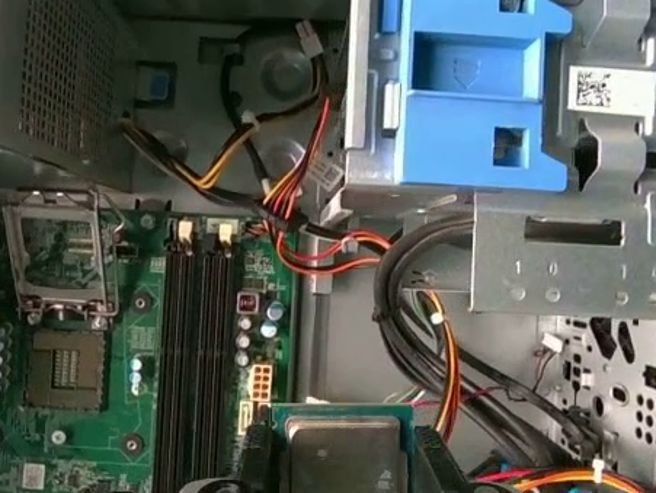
Next: the cpu at (342, 476) or the point at (82, 194), which is closer to the camera?
That's the cpu at (342, 476).
From where the camera stands, is the point at (22, 130) or the point at (313, 288) closer?
Closer: the point at (22, 130)
i need the depth for the point at (408, 469)
Looks like 6.1 in.
